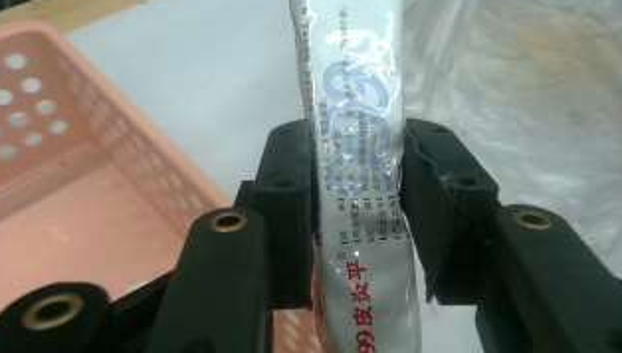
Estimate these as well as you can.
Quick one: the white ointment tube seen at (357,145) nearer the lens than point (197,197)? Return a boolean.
True
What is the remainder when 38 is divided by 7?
3
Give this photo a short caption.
Gripper holding a white tube beside a pink basket
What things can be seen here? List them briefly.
black gripper, white tube, pink basket, clear plastic
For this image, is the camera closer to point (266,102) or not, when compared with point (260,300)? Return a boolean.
False
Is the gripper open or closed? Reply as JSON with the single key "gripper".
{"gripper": "closed"}
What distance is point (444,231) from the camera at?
Maybe 8.1 cm.
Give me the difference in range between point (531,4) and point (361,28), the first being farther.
Point (531,4) is farther by 29.6 cm.
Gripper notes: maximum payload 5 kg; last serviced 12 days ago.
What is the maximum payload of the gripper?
The gripper's maximum payload is 5 kg.
